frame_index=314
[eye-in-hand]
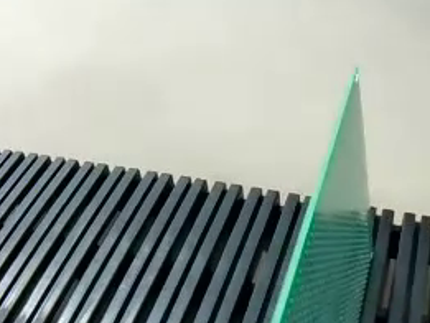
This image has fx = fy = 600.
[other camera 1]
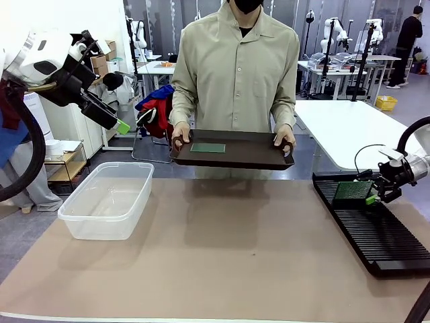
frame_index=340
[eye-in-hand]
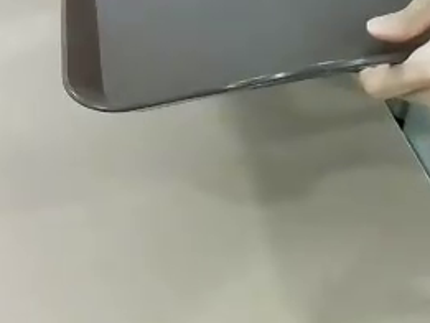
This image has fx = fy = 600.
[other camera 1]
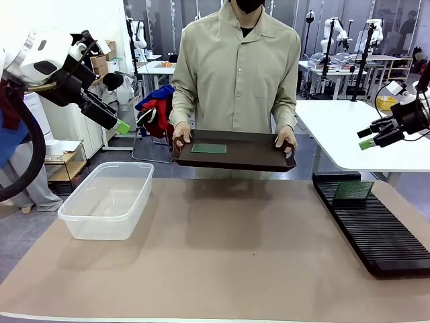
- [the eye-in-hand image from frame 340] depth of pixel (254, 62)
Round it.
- About 35cm from the camera.
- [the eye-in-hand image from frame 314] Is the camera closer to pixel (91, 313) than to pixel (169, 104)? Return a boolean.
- True
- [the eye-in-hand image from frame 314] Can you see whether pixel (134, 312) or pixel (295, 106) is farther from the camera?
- Pixel (295, 106) lies farther out.
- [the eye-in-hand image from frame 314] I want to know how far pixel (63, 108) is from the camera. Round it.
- Somewhere near 35cm.
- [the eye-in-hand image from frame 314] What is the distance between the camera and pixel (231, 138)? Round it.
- 30cm from the camera.
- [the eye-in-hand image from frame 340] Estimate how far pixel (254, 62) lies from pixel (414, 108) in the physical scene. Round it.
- Close to 31cm.
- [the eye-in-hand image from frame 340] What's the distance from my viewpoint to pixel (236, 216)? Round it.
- It's roughly 48cm from the lens.
